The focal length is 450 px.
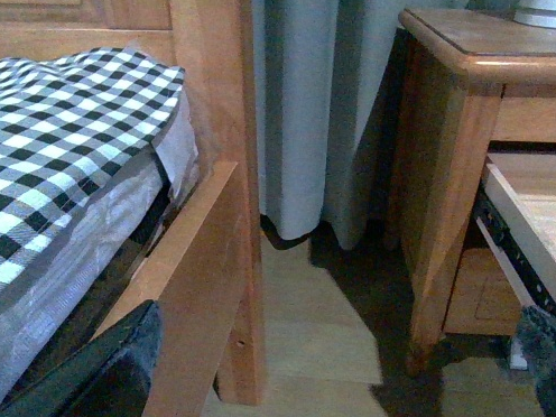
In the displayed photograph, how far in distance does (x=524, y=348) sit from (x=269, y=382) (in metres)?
0.644

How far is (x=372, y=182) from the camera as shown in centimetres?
94.4

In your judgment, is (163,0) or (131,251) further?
(163,0)

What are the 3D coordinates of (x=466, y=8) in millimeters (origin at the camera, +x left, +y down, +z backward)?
(-321, -340, -754)

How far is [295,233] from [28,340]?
795mm

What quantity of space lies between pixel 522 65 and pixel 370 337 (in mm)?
507

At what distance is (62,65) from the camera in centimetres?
35.9

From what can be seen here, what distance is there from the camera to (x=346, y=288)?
86.9 cm

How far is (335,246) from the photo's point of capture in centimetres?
100.9

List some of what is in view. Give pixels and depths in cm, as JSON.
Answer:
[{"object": "bedcover", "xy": [42, 141], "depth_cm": 25.1}]

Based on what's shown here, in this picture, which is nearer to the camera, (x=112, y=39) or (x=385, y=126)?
(x=112, y=39)

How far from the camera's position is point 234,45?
38.6 cm

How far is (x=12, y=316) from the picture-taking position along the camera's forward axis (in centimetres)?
19.4

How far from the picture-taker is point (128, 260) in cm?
29.1

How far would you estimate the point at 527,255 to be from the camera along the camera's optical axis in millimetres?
348

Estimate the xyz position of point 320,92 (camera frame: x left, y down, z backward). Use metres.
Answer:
(-0.075, -0.206, -0.802)

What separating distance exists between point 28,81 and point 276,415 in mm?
533

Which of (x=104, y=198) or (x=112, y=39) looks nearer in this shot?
(x=104, y=198)
